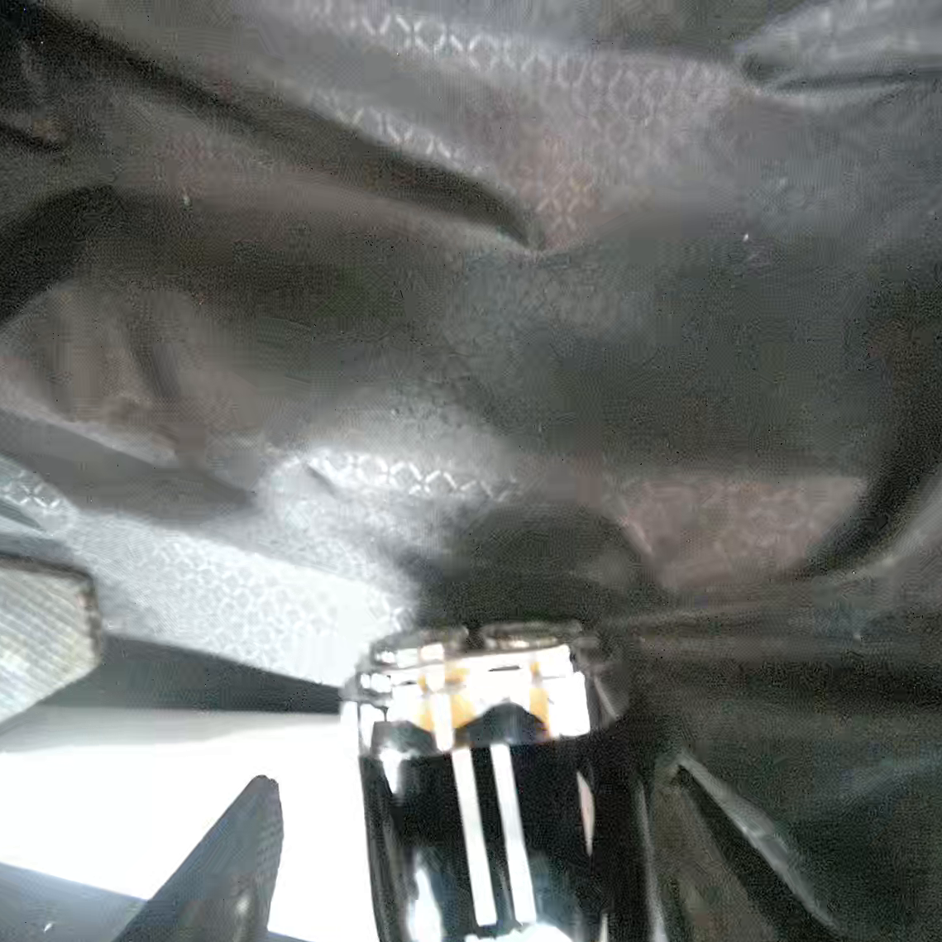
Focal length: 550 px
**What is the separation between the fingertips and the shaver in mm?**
9

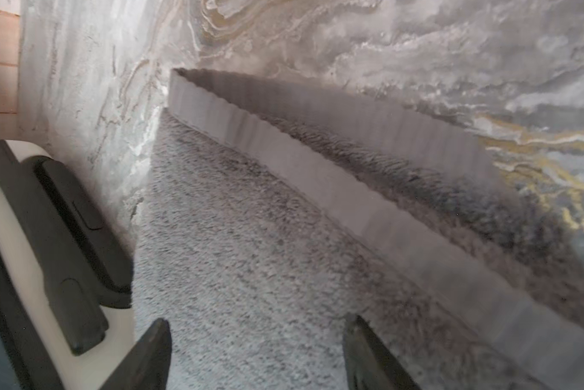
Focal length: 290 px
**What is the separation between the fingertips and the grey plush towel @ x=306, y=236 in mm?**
39

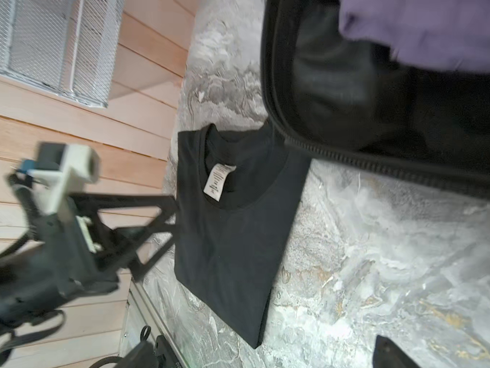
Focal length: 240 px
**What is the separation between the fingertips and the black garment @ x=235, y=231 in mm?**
212

